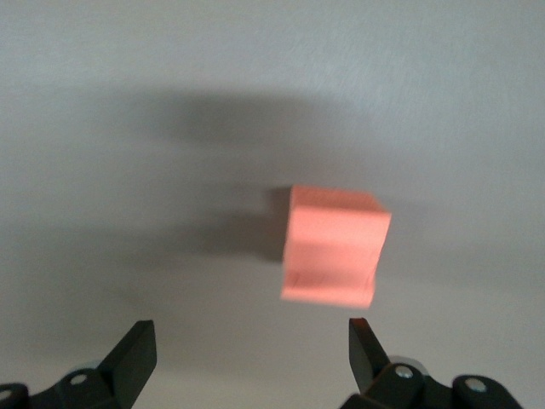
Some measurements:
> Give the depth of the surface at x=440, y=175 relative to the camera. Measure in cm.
24.0
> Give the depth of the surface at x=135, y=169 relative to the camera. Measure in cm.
25.3
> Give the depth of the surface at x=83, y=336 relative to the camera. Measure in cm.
30.6
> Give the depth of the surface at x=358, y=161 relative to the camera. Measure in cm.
24.1
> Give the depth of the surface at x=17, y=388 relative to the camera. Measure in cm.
9.9
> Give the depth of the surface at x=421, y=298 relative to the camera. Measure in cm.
27.2
